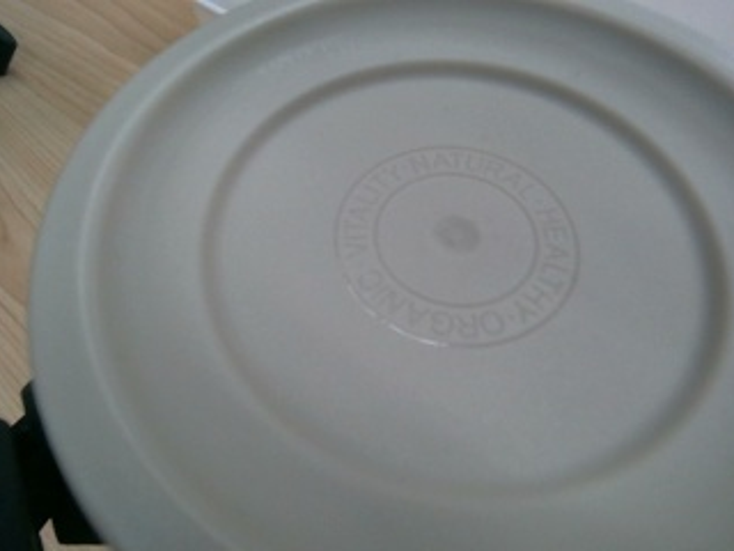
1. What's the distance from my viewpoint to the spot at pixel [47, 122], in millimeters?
231 millimeters
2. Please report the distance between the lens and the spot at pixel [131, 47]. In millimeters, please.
264 millimeters
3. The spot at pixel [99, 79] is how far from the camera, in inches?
10 inches
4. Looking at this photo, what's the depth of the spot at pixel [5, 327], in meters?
0.17 meters
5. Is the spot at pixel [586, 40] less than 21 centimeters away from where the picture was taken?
yes
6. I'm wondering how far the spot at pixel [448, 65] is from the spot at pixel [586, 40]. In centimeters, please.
4 centimeters
